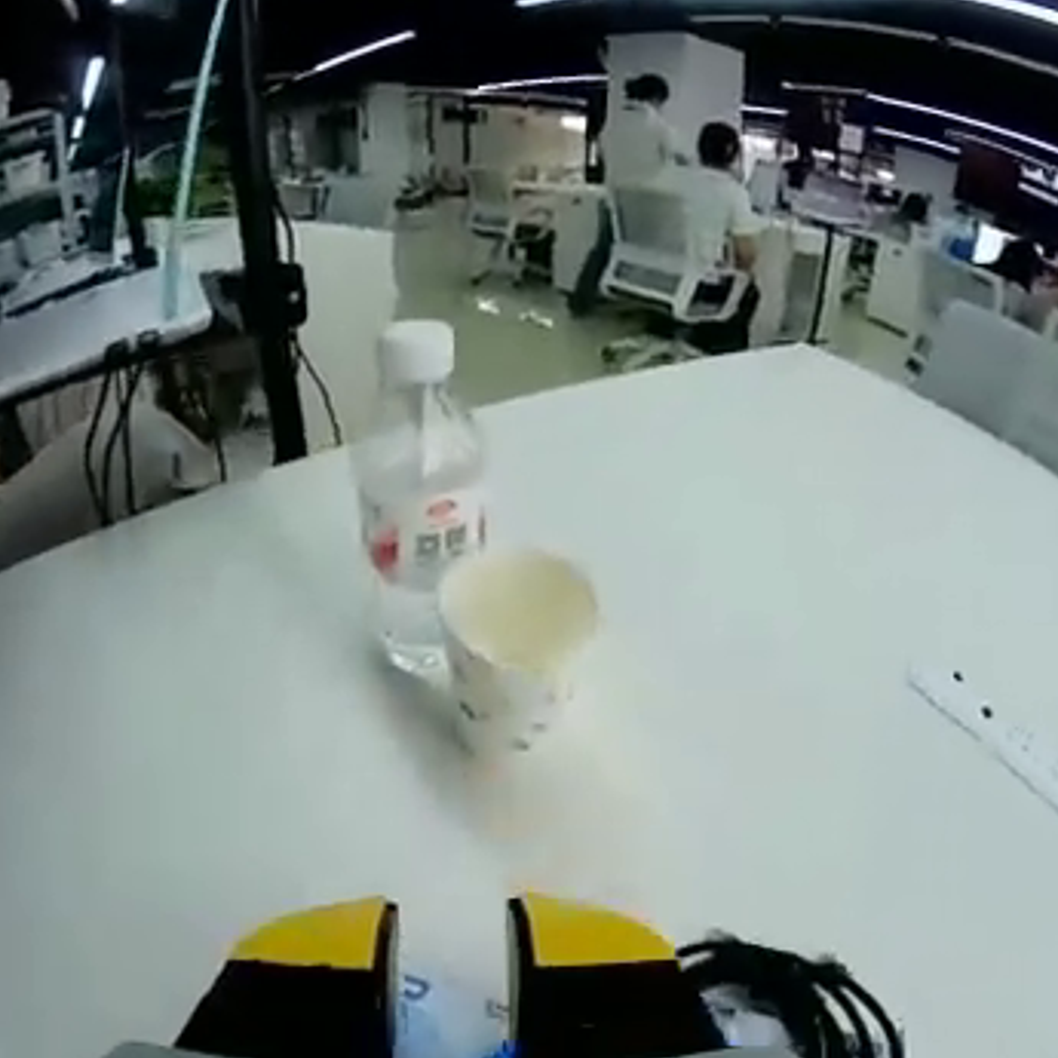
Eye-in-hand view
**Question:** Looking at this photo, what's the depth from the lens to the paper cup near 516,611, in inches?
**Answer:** 10.4 in

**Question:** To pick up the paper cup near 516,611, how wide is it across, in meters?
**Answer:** 0.051 m

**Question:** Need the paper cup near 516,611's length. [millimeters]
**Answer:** 87 mm

